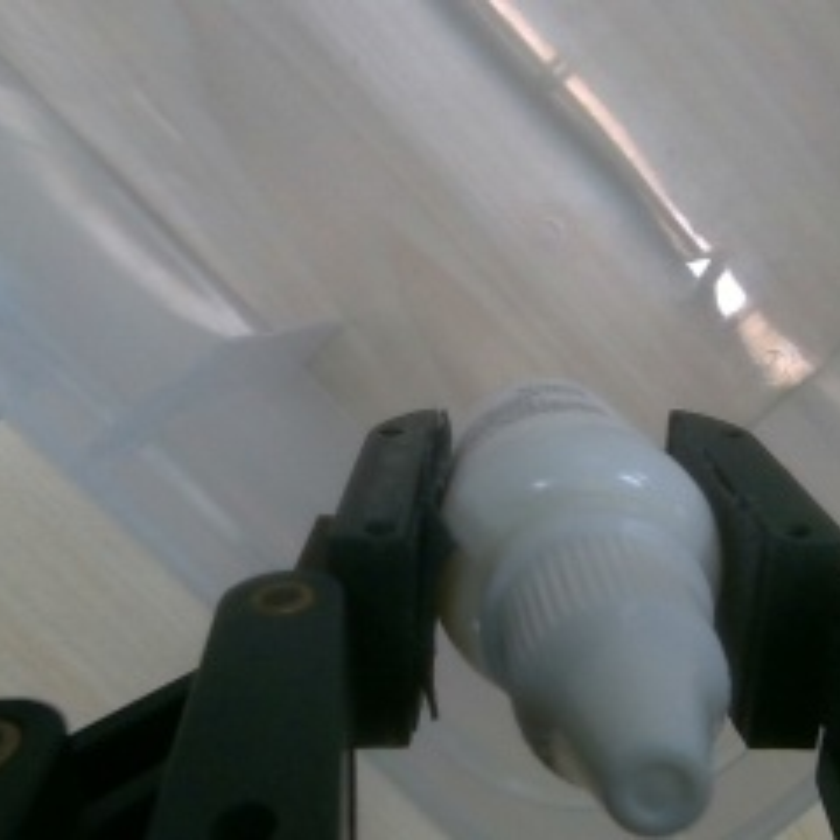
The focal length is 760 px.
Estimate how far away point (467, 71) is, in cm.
18.4
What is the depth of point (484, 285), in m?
0.195
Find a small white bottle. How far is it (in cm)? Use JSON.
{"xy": [582, 568], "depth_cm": 7.1}
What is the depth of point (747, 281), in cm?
19.6
